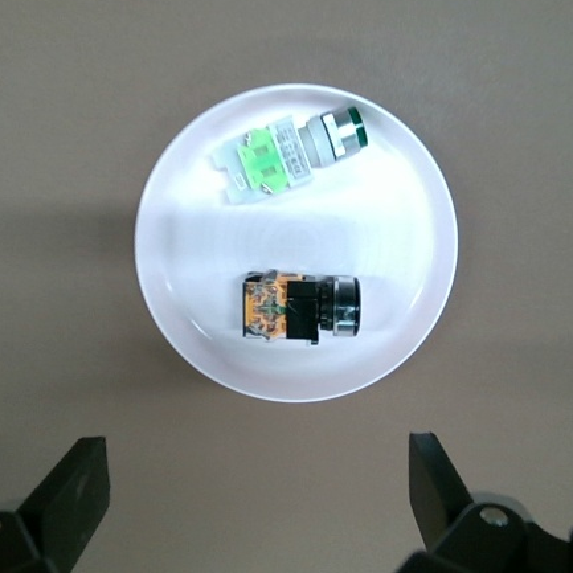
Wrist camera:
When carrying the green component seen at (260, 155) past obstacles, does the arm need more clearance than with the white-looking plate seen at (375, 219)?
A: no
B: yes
A
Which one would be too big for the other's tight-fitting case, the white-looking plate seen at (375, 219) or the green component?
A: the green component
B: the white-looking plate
B
